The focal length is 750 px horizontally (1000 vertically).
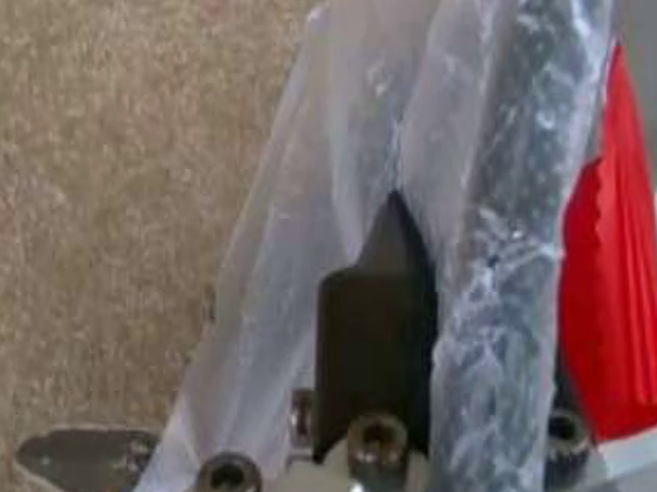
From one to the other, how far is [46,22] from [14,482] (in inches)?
6.76

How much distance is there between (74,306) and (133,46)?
0.108 metres

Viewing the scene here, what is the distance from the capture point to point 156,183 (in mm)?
368

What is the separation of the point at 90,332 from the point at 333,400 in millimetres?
250

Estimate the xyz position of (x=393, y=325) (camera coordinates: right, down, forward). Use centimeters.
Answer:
(1.0, 0.9, 11.6)

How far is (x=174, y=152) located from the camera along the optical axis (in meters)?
0.375

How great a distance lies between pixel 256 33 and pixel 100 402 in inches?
6.63

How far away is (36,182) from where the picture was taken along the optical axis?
0.355 meters

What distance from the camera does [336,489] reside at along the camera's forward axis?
0.092 meters

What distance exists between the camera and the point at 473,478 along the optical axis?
0.307ft

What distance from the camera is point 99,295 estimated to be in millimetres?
346

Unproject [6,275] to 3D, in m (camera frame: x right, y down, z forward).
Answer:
(-0.145, 0.010, 0.339)

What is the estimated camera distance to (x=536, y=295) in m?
0.094

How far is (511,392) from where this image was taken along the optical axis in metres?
0.094

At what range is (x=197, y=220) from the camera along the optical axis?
1.206ft

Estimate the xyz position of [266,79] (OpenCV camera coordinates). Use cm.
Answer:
(-3.3, -6.6, 40.0)
